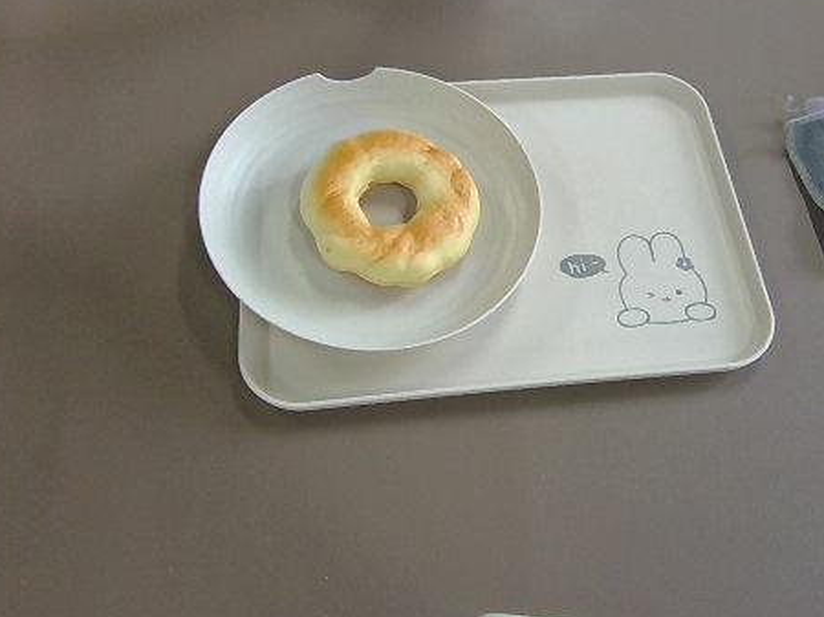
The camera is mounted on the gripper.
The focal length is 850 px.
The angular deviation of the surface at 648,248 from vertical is 90°.
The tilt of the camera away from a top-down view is 27°.
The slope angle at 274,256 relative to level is 10°.
